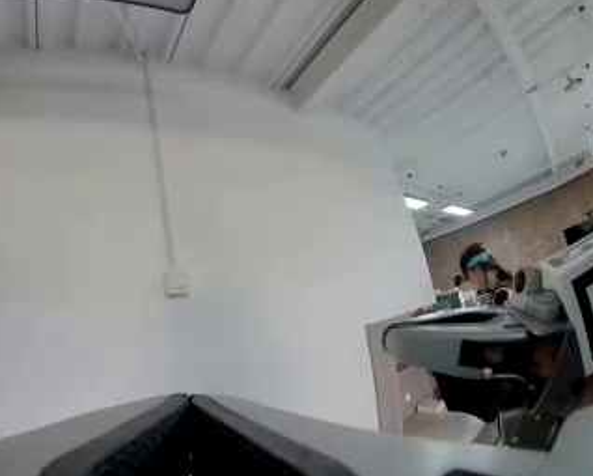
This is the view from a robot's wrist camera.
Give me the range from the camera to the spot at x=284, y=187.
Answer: I'd estimate 1391 mm.
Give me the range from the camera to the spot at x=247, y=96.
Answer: I'd estimate 1498 mm.
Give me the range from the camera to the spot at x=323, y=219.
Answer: I'd estimate 1492 mm.
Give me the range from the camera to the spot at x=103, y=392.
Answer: I'd estimate 618 mm.
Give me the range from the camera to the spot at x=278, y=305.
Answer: I'd estimate 1134 mm.
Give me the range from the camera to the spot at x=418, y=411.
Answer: I'd estimate 1366 mm.
